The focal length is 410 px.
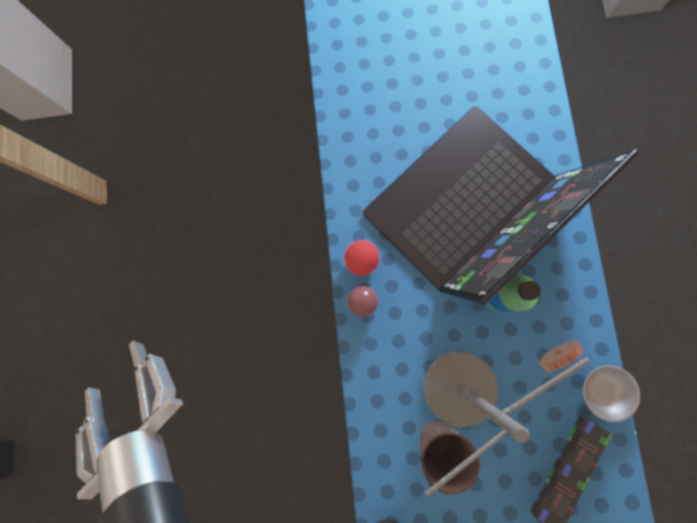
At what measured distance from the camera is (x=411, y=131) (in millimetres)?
821

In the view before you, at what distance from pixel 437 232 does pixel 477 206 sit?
0.093 m

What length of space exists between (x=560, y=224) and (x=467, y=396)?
0.971 ft

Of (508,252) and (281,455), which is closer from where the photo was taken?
(508,252)

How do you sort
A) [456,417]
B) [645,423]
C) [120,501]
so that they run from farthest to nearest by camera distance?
[645,423], [456,417], [120,501]

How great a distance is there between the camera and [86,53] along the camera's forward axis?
1928 mm

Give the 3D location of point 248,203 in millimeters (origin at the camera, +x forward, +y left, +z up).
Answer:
(1770, 434, 254)

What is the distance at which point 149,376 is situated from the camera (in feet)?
1.360

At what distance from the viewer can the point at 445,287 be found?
2.404 feet

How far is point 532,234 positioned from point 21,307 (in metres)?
2.061

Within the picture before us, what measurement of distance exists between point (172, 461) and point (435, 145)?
158.6 cm

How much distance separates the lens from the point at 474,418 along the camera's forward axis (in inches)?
28.34

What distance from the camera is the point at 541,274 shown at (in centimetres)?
76.4

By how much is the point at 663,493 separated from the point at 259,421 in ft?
5.077

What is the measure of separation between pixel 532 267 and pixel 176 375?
146.9 cm

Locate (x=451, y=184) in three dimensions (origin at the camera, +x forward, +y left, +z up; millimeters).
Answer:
(787, -199, 149)

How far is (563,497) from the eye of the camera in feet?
2.213

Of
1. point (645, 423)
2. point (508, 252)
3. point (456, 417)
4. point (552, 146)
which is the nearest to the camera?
point (508, 252)

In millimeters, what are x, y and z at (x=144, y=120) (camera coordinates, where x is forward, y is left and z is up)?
(1859, 934, 645)

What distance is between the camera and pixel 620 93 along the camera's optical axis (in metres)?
1.744

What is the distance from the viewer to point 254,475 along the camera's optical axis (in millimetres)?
1603

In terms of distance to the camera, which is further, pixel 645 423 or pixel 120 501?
pixel 645 423
